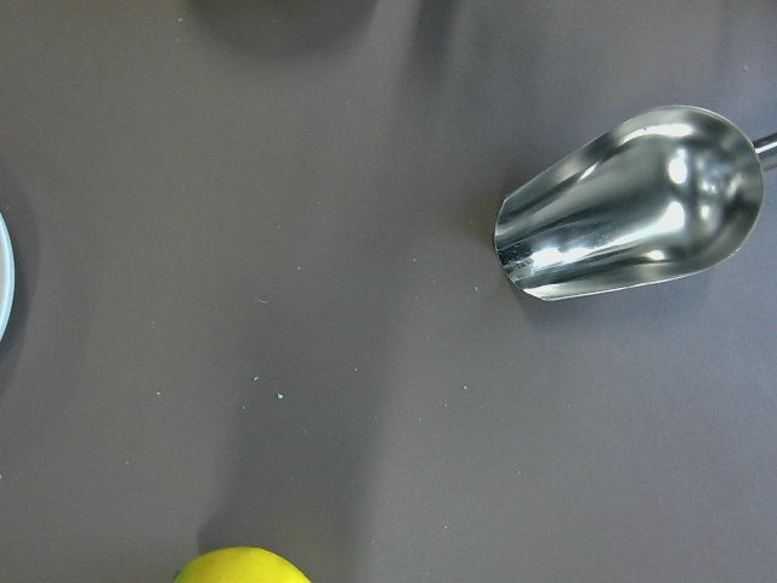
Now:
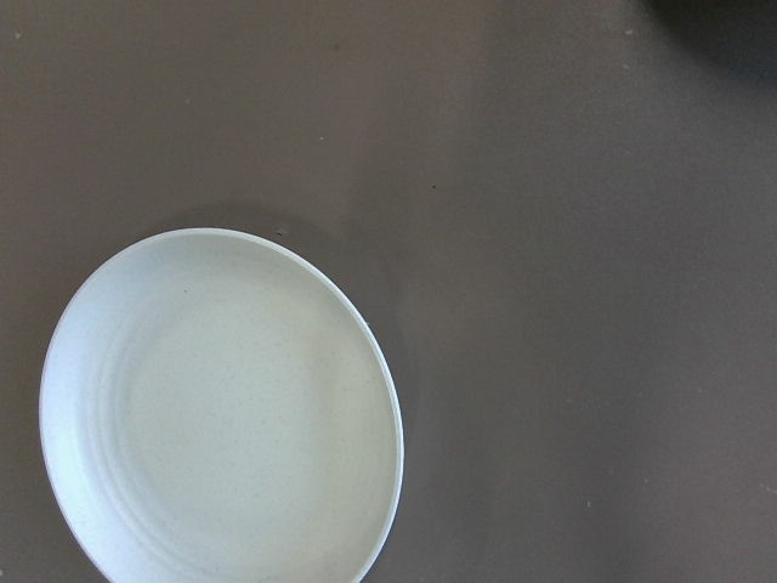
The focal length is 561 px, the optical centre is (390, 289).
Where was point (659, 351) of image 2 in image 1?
[196, 215]
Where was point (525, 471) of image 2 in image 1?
[112, 304]
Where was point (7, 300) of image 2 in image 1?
out of view
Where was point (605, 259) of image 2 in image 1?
[164, 157]
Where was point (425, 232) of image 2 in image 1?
[49, 141]
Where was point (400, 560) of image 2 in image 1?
[24, 384]
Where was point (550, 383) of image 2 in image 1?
[130, 241]
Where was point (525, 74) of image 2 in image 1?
[116, 39]
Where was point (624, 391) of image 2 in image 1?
[175, 243]
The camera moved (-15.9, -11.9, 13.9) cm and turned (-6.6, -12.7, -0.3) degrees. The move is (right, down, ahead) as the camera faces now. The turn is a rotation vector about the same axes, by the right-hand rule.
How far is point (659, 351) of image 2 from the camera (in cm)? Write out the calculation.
Same point in image 1: (196, 215)
Lens distortion: small
Corrected for the turn = (196, 215) rotated by (6.6, 12.7, 0.3) degrees = (325, 152)
Disparity in x = 325 - 659 = -334 px
Pixels from centre = 325 - 390 = -65 px
Depth = (focal length * move right - pixels from centre * move ahead) / disparity = (561 * (-15.9) - (-65) * 13.9) / (-334) = (-8919.9 - (-903.5)) / (-334) = -8016.4 / (-334) = 24.0 cm
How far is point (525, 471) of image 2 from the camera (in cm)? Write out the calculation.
Same point in image 1: (112, 304)
Lens distortion: small
Corrected for the turn = (112, 304) rotated by (6.6, 12.7, 0.3) degrees = (253, 239)
Disparity in x = 253 - 525 = -272 px
Pixels from centre = 253 - 390 = -137 px
Depth = (focal length * move right - pixels from centre * move ahead) / disparity = (561 * (-15.9) - (-137) * 13.9) / (-272) = (-8919.9 - (-1904.3)) / (-272) = -7015.6 / (-272) = 25.8 cm
